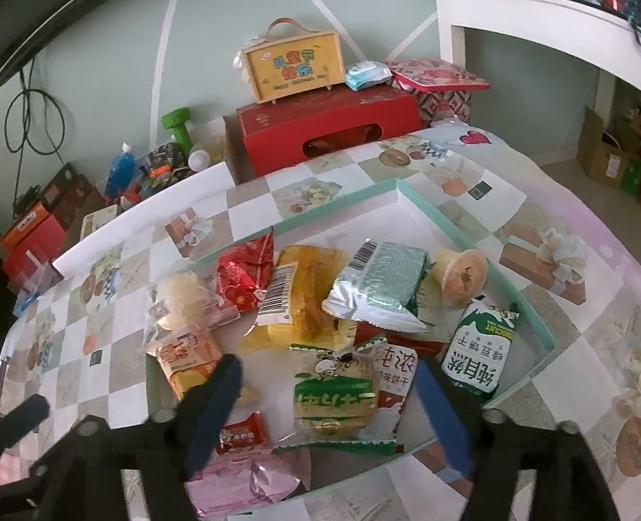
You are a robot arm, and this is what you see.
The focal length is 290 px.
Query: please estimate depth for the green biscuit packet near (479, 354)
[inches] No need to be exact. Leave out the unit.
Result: 6
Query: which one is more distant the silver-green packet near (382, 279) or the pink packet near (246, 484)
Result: silver-green packet
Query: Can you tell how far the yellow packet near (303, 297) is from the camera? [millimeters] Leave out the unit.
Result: 189
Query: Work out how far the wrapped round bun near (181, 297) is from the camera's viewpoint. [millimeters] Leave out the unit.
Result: 203
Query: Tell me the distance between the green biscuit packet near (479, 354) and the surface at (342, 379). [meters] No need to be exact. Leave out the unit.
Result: 0.09
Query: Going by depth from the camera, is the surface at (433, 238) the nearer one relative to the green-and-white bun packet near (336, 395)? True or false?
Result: False
